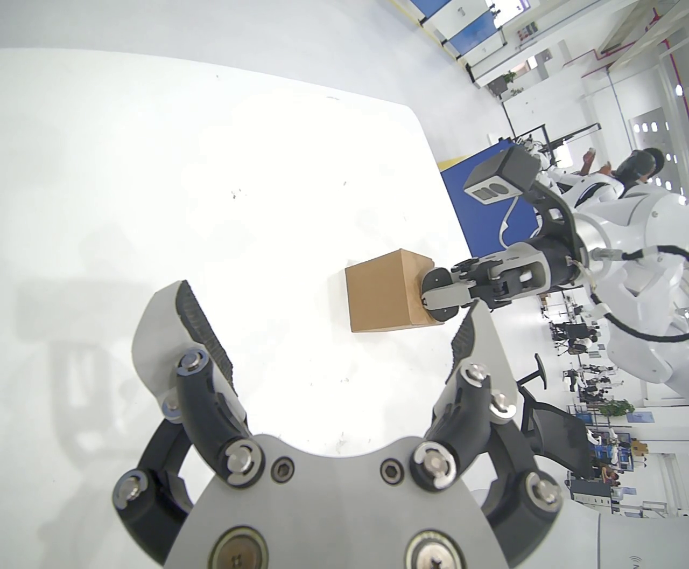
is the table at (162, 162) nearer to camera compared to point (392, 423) yep
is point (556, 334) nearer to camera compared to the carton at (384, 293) nope
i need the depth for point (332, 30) 192.9 centimetres
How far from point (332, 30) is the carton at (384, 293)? 264.7 centimetres
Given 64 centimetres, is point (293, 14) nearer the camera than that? nope
